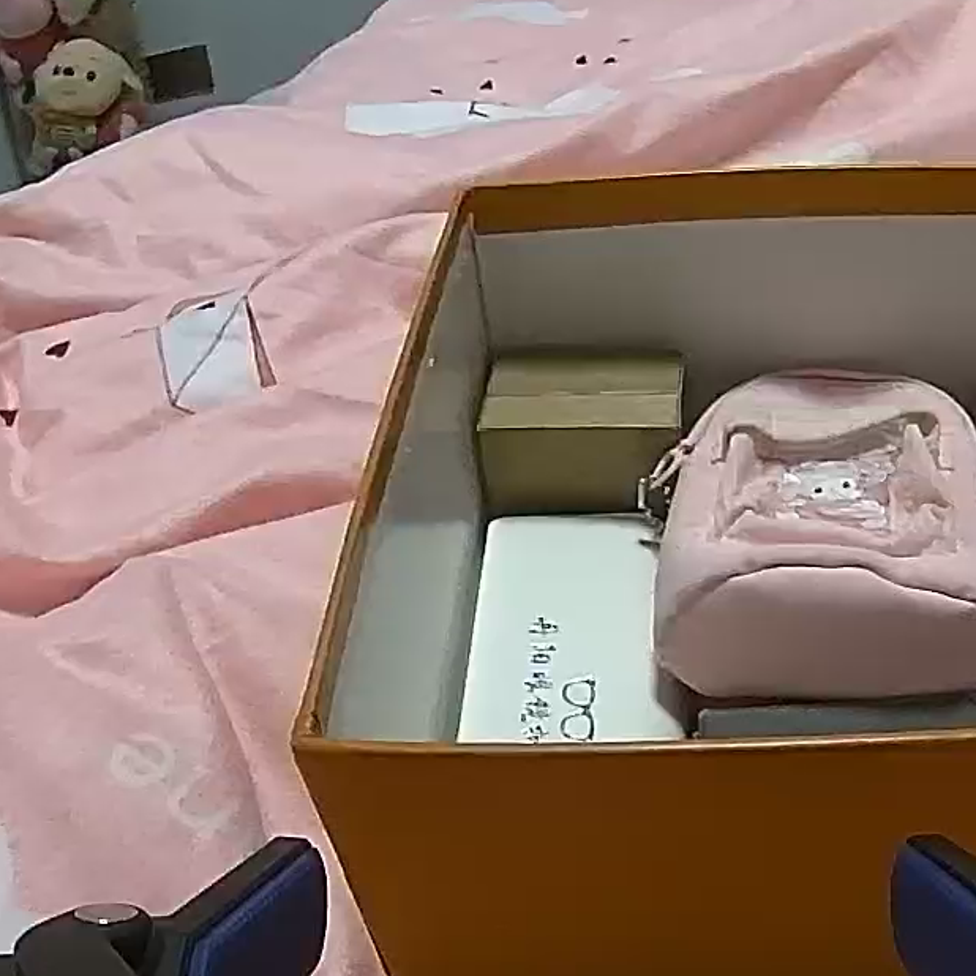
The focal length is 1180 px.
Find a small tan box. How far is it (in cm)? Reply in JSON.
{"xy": [581, 431], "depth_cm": 34.1}
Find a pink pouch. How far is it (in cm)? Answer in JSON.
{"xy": [834, 534], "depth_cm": 29.3}
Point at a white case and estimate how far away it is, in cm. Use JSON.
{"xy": [558, 653], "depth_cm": 31.3}
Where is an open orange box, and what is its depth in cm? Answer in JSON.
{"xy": [763, 866], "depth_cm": 19.5}
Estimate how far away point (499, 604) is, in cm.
32.8
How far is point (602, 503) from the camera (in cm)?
35.5
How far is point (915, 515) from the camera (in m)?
0.299
